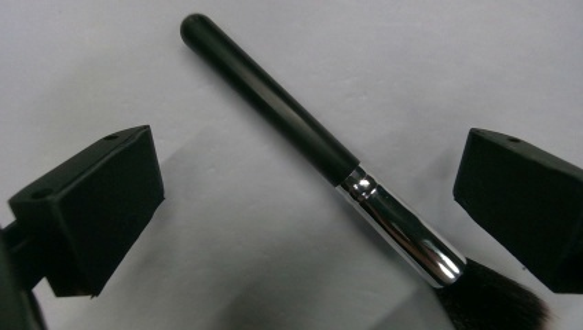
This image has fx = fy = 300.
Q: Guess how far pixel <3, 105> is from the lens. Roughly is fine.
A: Estimated at 10 cm.
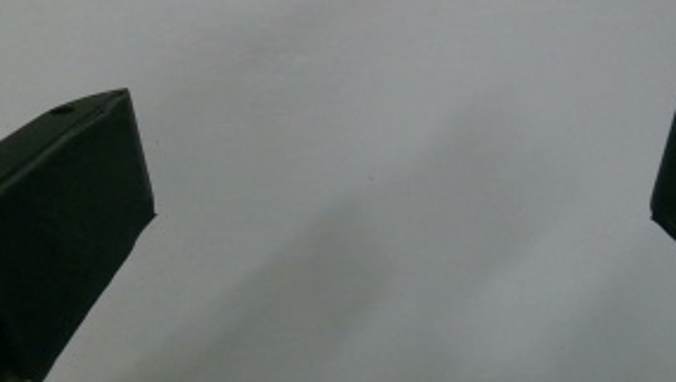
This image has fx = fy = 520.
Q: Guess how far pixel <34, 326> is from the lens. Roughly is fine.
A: Estimated at 7 cm.
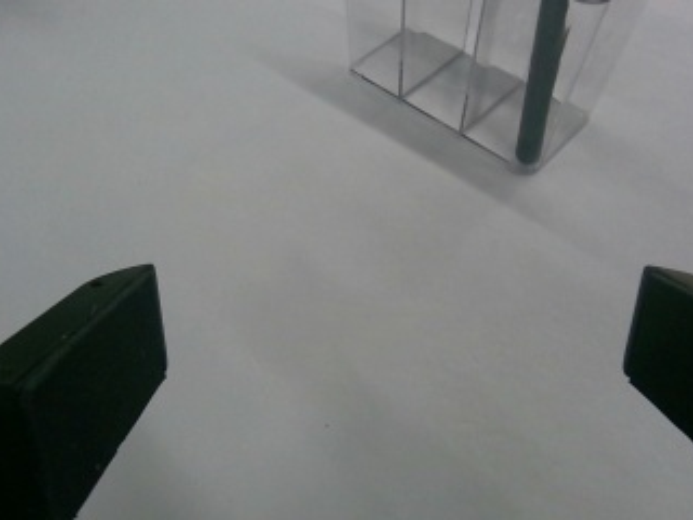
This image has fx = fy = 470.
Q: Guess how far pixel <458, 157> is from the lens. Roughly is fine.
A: Estimated at 24 cm.
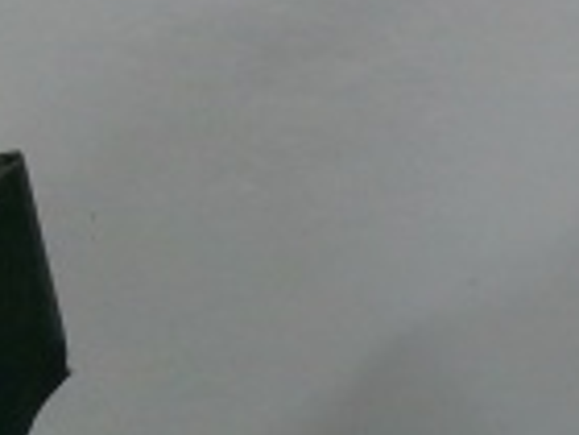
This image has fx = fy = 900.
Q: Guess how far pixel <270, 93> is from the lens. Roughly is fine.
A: Estimated at 17 cm.
